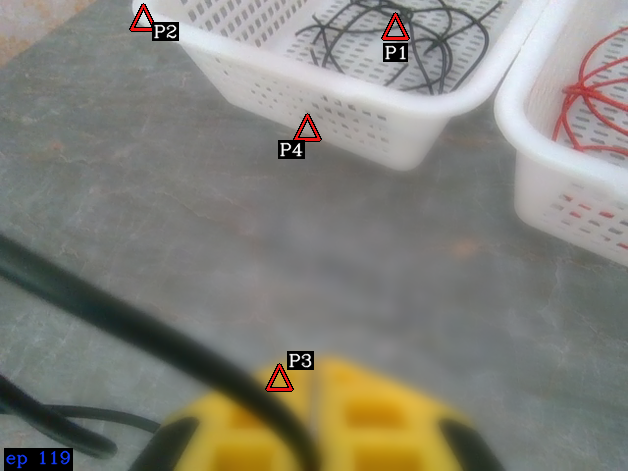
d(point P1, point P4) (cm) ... 16.5
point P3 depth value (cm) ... 7.9
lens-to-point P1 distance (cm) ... 38.2
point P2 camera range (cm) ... 26.5
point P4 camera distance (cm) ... 31.0
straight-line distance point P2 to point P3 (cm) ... 28.3
